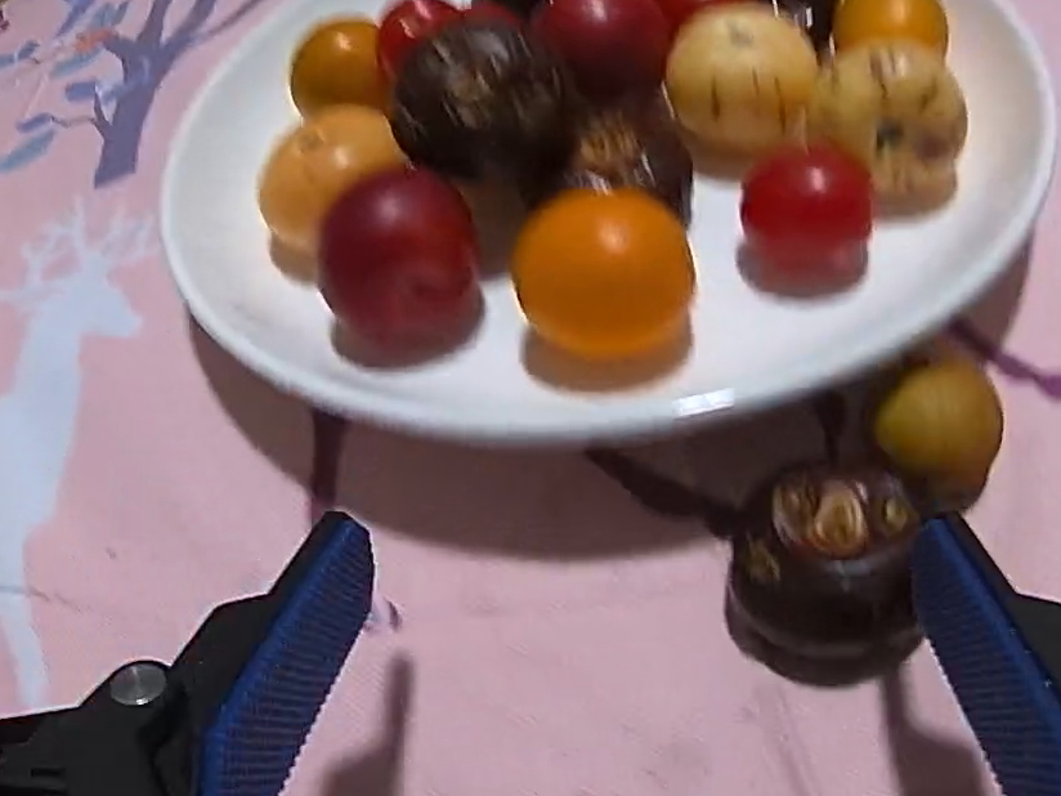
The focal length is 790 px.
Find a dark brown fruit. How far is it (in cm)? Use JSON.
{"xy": [483, 104], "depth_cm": 17.0}
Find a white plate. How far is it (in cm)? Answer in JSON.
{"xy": [762, 348], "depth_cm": 17.4}
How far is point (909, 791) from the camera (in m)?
0.12
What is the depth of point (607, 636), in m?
0.14
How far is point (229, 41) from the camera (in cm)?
31.9
